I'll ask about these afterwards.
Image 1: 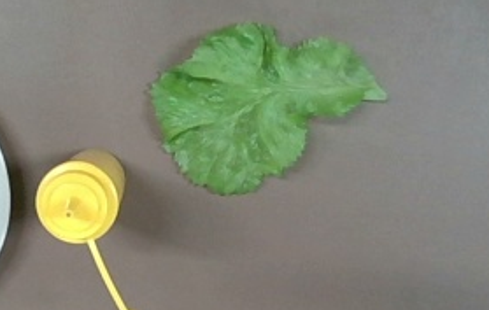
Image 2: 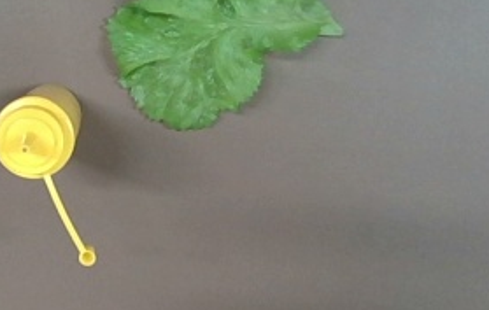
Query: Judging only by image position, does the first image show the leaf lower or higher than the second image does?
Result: lower
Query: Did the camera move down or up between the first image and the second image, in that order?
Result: down
